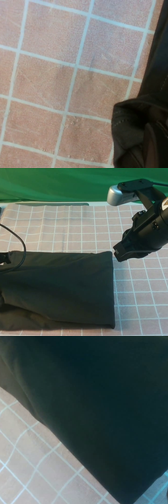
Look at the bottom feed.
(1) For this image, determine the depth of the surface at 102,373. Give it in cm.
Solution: 30.2
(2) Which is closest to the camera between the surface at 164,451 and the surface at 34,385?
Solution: surface at 164,451
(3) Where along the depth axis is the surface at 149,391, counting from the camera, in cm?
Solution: 27.9
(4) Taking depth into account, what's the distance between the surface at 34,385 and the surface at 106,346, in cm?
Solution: 10.9
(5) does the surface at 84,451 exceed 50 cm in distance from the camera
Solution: No
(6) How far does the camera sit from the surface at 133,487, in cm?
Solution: 28.0
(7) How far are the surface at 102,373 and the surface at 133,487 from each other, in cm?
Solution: 14.9
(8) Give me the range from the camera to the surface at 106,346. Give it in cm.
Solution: 30.4
